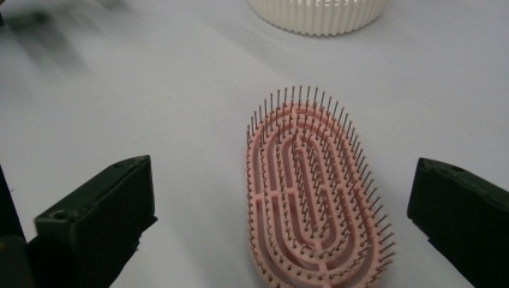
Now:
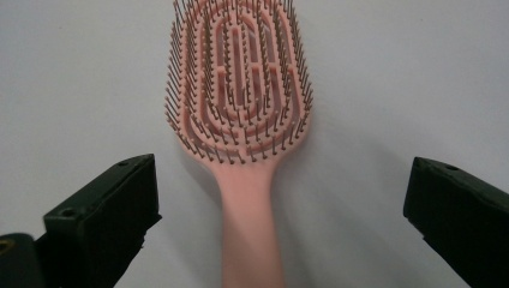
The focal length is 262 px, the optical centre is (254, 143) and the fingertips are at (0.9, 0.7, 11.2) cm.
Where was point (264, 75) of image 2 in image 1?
[333, 198]
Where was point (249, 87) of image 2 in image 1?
[321, 211]
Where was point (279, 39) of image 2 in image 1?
[341, 159]
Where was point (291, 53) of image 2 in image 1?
[354, 173]
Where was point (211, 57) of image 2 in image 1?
[281, 176]
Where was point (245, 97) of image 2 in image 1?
[318, 223]
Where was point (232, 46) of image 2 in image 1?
[299, 167]
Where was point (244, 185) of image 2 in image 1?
out of view
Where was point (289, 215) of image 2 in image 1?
out of view
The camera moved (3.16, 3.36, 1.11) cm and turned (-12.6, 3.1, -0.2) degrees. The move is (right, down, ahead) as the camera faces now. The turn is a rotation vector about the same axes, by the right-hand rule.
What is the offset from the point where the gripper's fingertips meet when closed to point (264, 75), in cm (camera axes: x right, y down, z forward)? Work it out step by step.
Match in image 1: (333, 198)
Lens distortion: small
Without the rotation = (333, 198) rotated by (12.6, -3.1, 0.2) degrees = (316, 139)
Disparity in y = 139 − 75 = 64 px
Pixels from centre = 139 − 143 = -4 px
Depth = (focal length × move down − pixels from centre × move ahead) ÷ disparity = (262 × 3.36 − (-4) × 1.11) ÷ 64 = (880.32 − (-4.44)) ÷ 64 = 884.76 ÷ 64 = 13.8 cm
Right of the camera = (x − centre x) × depth ÷ focal length = (264 − 254) × 13.8 ÷ 262 = 0.5 cm
Down from the camera = (y − centre y) × depth ÷ focal length = (75 − 143) × 13.8 ÷ 262 = -3.6 cm
Offset = (right, down, depth) − fingertips = (0.5, -3.6, 13.8) − (0.9, 0.7, 11.2) = (-0.4, -4.3, 2.6) cm
Between the fingers? no
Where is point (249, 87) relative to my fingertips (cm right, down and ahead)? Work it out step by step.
Match in image 1: (321, 211)
Lens distortion: small
Without the rotation = (321, 211) rotated by (12.6, -3.1, 0.2) degrees = (304, 152)
Disparity in y = 152 − 87 = 65 px
Pixels from centre = 152 − 143 = 9 px
Depth = (focal length × move down − pixels from centre × move ahead) ÷ disparity = (262 × 3.36 − 9 × 1.11) ÷ 65 = (880.32 − 9.99) ÷ 65 = 870.33 ÷ 65 = 13.4 cm
Right of the camera = (x − centre x) × depth ÷ focal length = (249 − 254) × 13.4 ÷ 262 = -0.3 cm
Down from the camera = (y − centre y) × depth ÷ focal length = (87 − 143) × 13.4 ÷ 262 = -2.9 cm
Offset = (right, down, depth) − fingertips = (-0.3, -2.9, 13.4) − (0.9, 0.7, 11.2) = (-1.2, -3.6, 2.2) cm
Between the fingers? no
